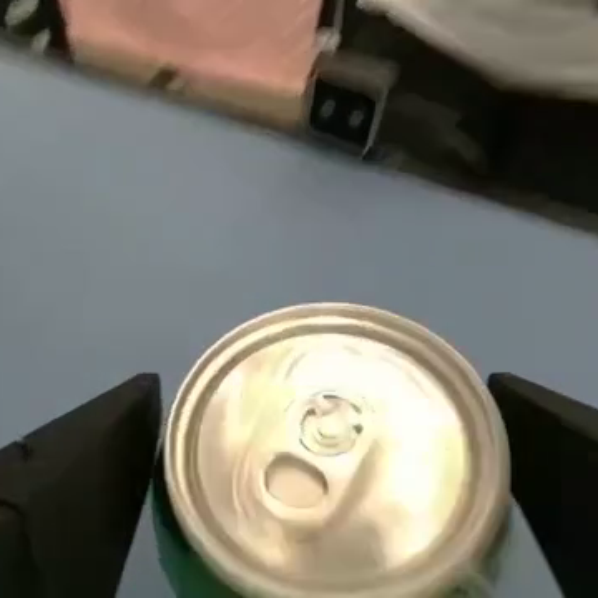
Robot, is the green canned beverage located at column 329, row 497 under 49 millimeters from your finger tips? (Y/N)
Y
